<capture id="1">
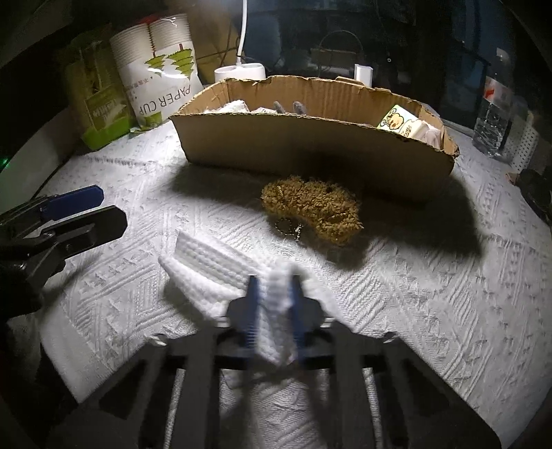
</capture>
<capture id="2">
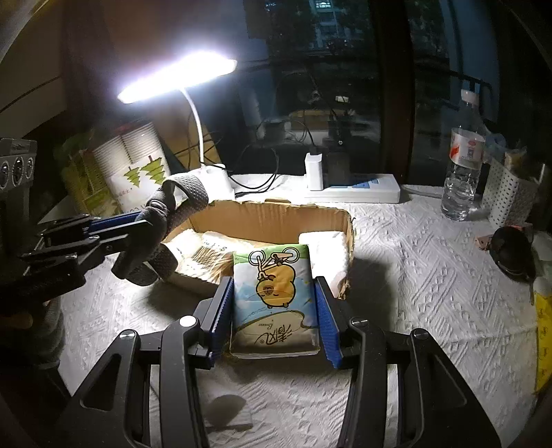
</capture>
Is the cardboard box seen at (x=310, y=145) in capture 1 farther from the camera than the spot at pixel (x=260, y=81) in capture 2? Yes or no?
no
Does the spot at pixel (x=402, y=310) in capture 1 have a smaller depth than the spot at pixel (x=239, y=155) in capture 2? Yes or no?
yes
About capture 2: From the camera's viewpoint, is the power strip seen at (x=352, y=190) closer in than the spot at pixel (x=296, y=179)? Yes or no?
yes
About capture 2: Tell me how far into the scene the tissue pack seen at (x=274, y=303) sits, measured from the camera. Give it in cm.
about 10 cm
